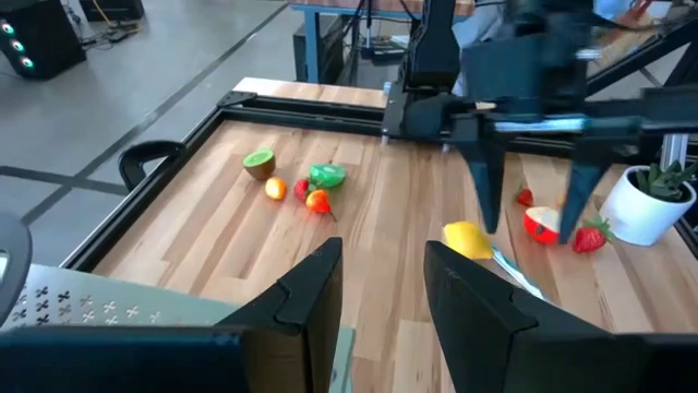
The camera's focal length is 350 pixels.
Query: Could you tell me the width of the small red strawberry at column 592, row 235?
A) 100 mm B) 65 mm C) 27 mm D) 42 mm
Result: D)
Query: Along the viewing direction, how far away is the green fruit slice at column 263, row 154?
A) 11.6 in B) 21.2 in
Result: B)
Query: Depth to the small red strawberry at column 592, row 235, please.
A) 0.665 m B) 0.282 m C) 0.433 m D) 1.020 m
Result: C)
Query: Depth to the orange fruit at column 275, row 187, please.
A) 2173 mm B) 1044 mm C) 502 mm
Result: C)
